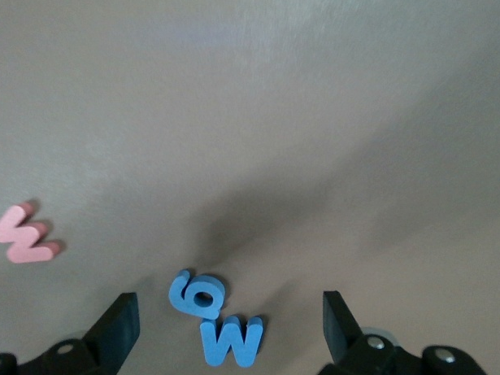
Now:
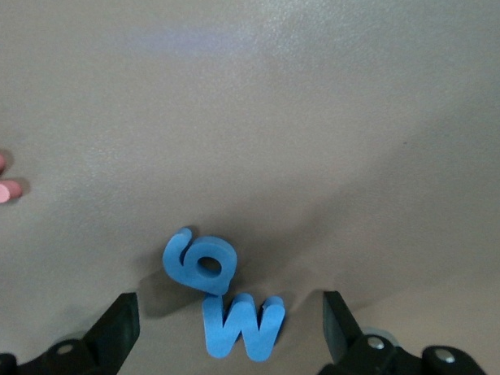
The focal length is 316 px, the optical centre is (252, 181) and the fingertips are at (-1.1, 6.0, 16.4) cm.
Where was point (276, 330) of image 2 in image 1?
[257, 343]
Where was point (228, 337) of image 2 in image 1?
[221, 350]
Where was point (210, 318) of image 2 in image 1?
[206, 336]
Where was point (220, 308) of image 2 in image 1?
[214, 328]
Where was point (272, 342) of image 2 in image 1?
[255, 352]
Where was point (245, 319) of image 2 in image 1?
[233, 336]
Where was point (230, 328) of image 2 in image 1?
[222, 343]
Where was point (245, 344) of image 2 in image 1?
[234, 355]
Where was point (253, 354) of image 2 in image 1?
[241, 362]
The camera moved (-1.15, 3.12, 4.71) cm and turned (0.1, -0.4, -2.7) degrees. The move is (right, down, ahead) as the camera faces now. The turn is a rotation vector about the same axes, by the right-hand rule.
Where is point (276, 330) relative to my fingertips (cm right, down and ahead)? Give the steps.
Same point in image 1: (257, 343)
Lens distortion: small
Without the rotation = (257, 343) rotated by (-0.1, 0.4, 2.7) degrees = (252, 344)
Parallax in x = 252 − 276 = -24 px
Pixels from centre = 252 − 252 = 0 px
Depth = (focal length × move right − pixels from centre × move ahead) ÷ parallax = (316 × (-1.15) − 0 × 4.71) ÷ (-24) = (-363.4 − 0) ÷ (-24) = -363.4 ÷ (-24) = 15.1 cm
Right of the camera = (x − centre x) × depth ÷ focal length = (276 − 252) × 15.1 ÷ 316 = 1.1 cm
Down from the camera = (y − centre y) × depth ÷ focal length = (330 − 181) × 15.1 ÷ 316 = 7.1 cm
From the fingertips = (right, down, depth) − fingertips = (1.1, 7.1, 15.1) − (-1.1, 6.0, 16.4) = (2.2, 1.1, -1.3) cm
Between the fingers? maybe
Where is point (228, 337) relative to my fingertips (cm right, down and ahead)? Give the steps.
Same point in image 1: (221, 350)
Lens distortion: small
Without the rotation = (221, 350) rotated by (-0.1, 0.4, 2.7) degrees = (215, 349)
Parallax in x = 215 − 228 = -13 px
Pixels from centre = 215 − 252 = -37 px
Depth = (focal length × move right − pixels from centre × move ahead) ÷ parallax = (316 × (-1.15) − (-37) × 4.71) ÷ (-13) = (-363.4 − (-174.27)) ÷ (-13) = -189.13 ÷ (-13) = 14.5 cm
Right of the camera = (x − centre x) × depth ÷ focal length = (228 − 252) × 14.5 ÷ 316 = -1.1 cm
Down from the camera = (y − centre y) × depth ÷ focal length = (337 − 181) × 14.5 ÷ 316 = 7.2 cm
From the fingertips = (right, down, depth) − fingertips = (-1.1, 7.2, 14.5) − (-1.1, 6.0, 16.4) = (0.0, 1.2, -1.9) cm
Between the fingers? maybe
